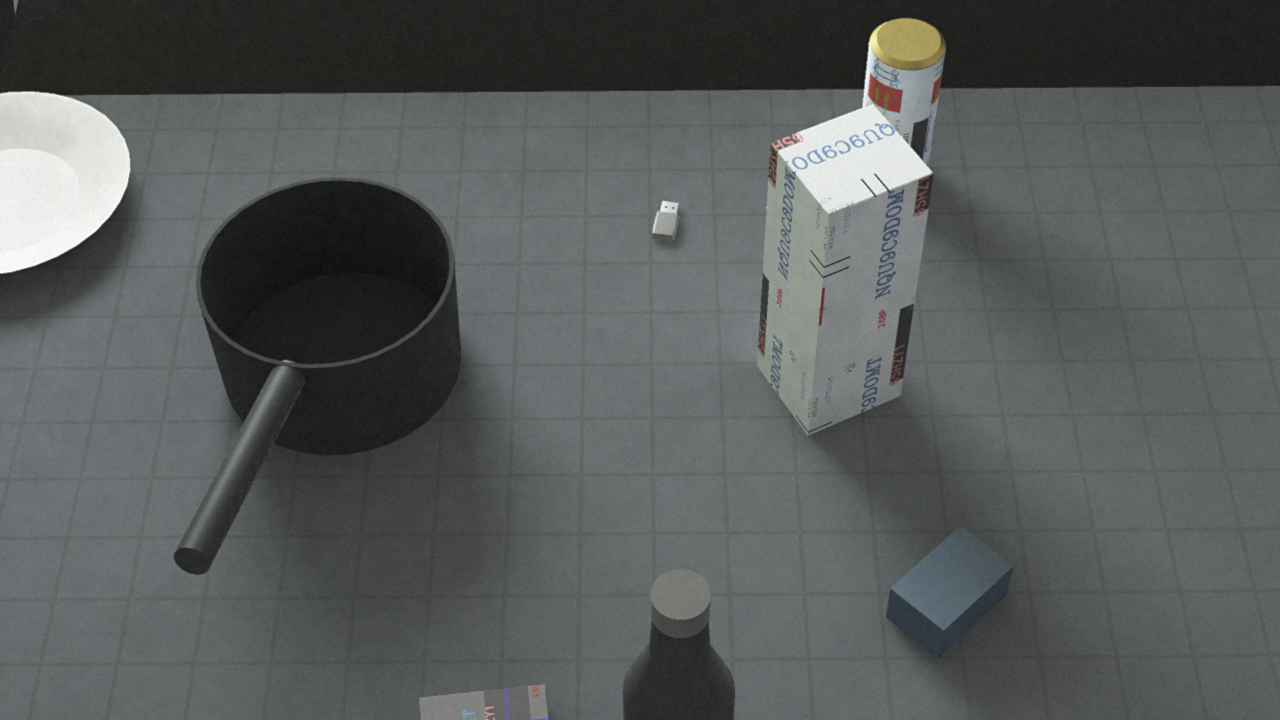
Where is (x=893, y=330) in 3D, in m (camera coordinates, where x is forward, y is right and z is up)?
(1.315, 0.166, 0.019)

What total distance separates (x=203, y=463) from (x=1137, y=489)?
62.0cm

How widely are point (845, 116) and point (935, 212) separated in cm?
26.5

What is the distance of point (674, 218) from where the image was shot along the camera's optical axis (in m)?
1.477

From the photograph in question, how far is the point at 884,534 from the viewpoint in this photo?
1305 millimetres

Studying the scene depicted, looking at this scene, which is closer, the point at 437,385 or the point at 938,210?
the point at 437,385

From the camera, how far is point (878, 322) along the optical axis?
1.300m

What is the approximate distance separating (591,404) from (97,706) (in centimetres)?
37.8

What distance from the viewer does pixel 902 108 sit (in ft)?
4.679

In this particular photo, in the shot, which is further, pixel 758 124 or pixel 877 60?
pixel 758 124

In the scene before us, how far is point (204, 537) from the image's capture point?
115.8 cm

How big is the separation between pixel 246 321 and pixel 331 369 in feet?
0.552

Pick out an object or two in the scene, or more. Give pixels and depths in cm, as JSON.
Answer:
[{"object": "plug", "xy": [666, 222], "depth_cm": 147.4}, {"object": "can", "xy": [906, 79], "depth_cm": 140.5}]

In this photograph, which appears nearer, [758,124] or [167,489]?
[167,489]

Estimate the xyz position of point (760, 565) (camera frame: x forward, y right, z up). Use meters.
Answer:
(1.291, 0.077, -0.132)

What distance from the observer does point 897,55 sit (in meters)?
1.401

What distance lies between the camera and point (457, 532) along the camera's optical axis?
1308mm

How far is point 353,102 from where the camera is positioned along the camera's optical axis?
5.148 ft
